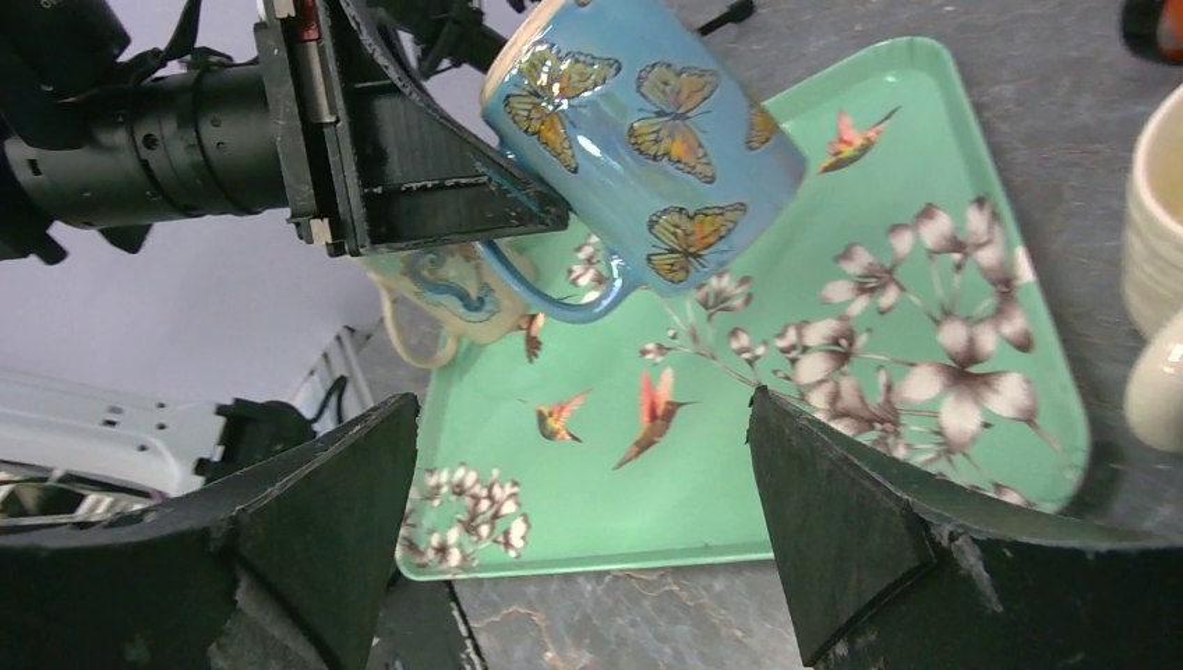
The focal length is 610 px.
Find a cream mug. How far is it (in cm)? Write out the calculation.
Location: (1151, 250)
Edges: (1152, 115), (1152, 445)
Size in the image = 445 - 115 = 330 px
Physical size ≈ 10.8 cm
Distance from the camera = focal length × physical size / size in the image = 610 × 10.8 / 330 = 20.0 cm
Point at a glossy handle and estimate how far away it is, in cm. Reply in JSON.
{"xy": [606, 300], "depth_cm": 26.3}
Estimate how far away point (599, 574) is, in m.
0.361
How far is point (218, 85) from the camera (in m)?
0.228
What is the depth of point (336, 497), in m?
0.100
